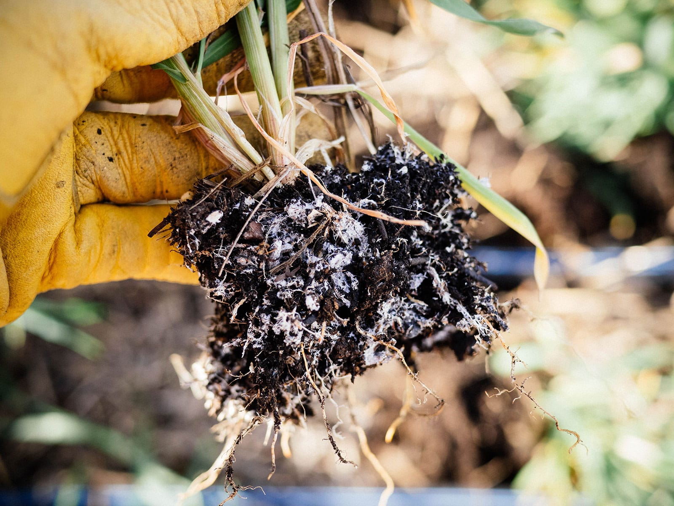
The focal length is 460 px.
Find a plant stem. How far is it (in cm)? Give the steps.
Location: (210, 112)
Endpoints: (167, 60), (272, 175)
Span in pixels = sqrt((272 - 167)^2 + (175 - 60)^2) = 156 px
Physical span: about 4.9 cm
Distance from the camera = focal length * physical span / span in pixels = 460 * 4.9 / 156 = 14.4 cm
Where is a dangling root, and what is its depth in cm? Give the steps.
Location: (324, 413)
Endpoints: (303, 343), (343, 462)
Span in pixels = sqrt((343 - 303)^2 + (462 - 343)^2) = 126 px
Physical span: about 4.0 cm
Distance from the camera = focal length * physical span / span in pixels = 460 * 4.0 / 126 = 14.6 cm
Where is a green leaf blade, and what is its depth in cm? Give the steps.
Location: (480, 195)
Endpoints: (354, 86), (549, 260)
Span in pixels = sqrt((549 - 354)^2 + (260 - 86)^2) = 261 px
Physical span: about 9.6 cm
Distance from the camera = focal length * physical span / span in pixels = 460 * 9.6 / 261 = 16.9 cm
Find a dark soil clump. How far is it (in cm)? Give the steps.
Location: (332, 281)
Endpoints: (215, 310), (469, 240)
Span in pixels = sqrt((469 - 215)^2 + (310 - 240)^2) = 263 px
Physical span: about 8.5 cm
Distance from the camera = focal length * physical span / span in pixels = 460 * 8.5 / 263 = 14.9 cm
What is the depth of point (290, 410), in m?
0.17
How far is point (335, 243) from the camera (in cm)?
14.7
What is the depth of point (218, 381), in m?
0.18
